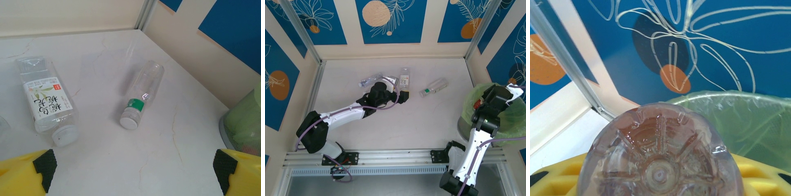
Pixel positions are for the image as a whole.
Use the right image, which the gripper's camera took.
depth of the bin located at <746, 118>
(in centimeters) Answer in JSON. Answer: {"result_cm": 19.6}
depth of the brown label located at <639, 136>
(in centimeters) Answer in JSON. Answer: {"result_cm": 7.0}
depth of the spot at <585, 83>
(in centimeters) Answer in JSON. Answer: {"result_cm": 61.6}
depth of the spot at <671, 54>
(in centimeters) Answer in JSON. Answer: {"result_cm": 23.5}
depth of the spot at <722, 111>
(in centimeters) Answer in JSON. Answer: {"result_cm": 20.1}
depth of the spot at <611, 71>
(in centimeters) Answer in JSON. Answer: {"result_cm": 40.7}
